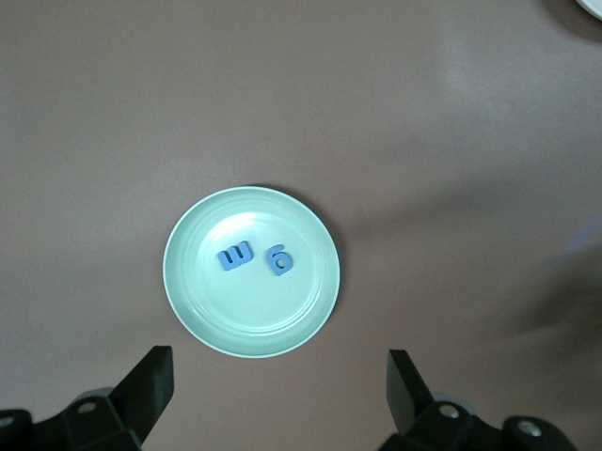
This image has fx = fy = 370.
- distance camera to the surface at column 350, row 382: 45 cm.
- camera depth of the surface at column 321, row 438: 47 cm.
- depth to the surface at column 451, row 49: 39 cm.
